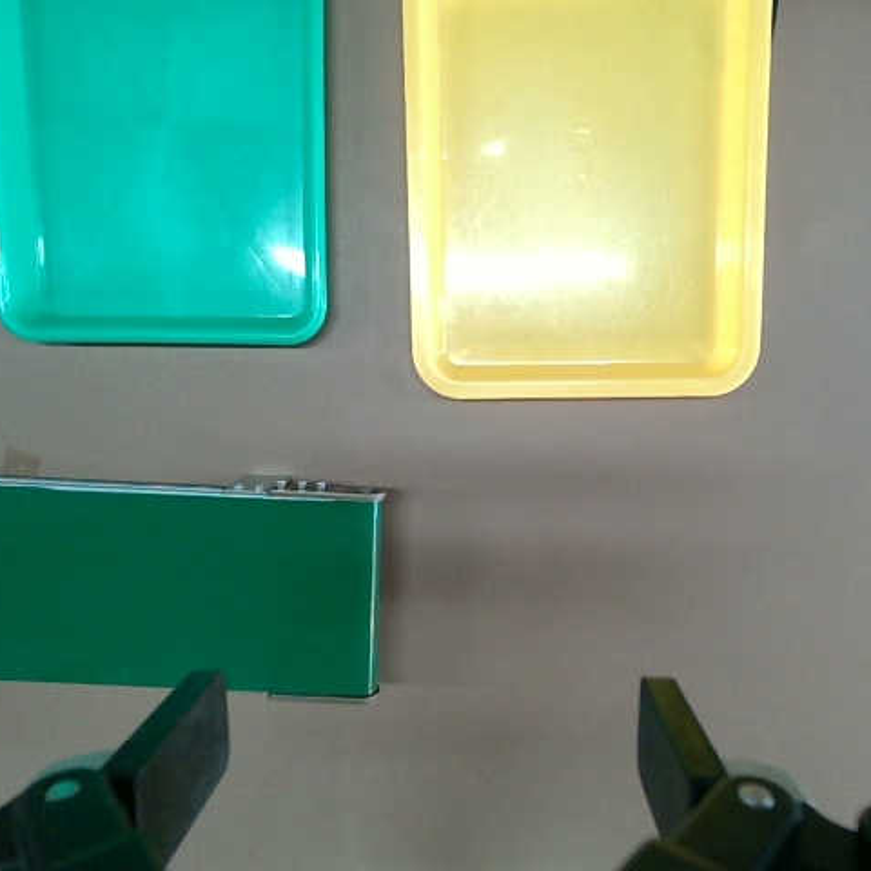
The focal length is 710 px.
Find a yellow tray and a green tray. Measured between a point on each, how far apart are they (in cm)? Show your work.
Yellow tray: at (587, 191), depth ≈ 54.1 cm
Green tray: at (155, 173), depth ≈ 53.9 cm
Gap in the image plane ≈ 33.4 cm
Depth gap = 54.1 - 53.9 = 0.2 cm
Straight-line distance = √(gap in the image plane² + depth gap²) = √(33.4² + 0.2²) = 33.4 cm
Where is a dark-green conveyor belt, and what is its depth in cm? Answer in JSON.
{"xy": [118, 581], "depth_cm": 51.0}
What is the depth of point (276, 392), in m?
0.561
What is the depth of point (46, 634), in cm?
51.4
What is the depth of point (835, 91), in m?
0.532
